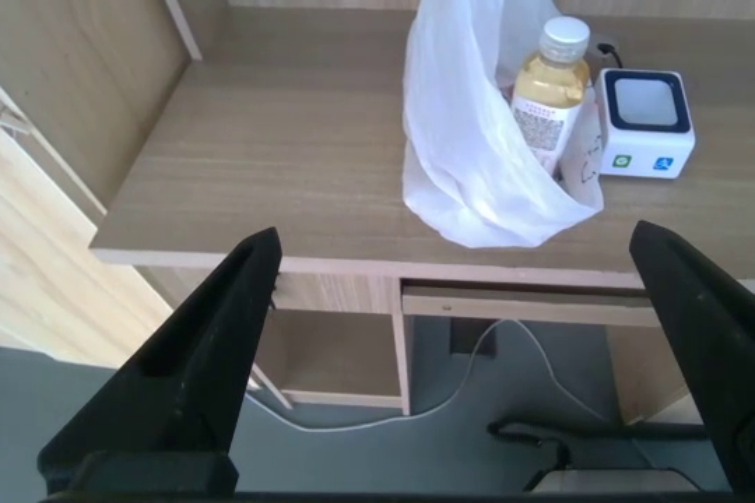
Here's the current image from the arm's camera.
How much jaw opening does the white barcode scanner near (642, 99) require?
The white barcode scanner near (642, 99) is roughly 0.092 m across.

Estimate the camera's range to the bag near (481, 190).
The z-distance from the camera to the bag near (481, 190) is 0.395 m.

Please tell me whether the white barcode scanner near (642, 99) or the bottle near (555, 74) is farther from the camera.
Between the white barcode scanner near (642, 99) and the bottle near (555, 74), the one lying at greater depth is the white barcode scanner.

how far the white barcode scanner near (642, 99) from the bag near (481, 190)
The vector from the white barcode scanner near (642, 99) to the bag near (481, 190) has a length of 0.237 m.

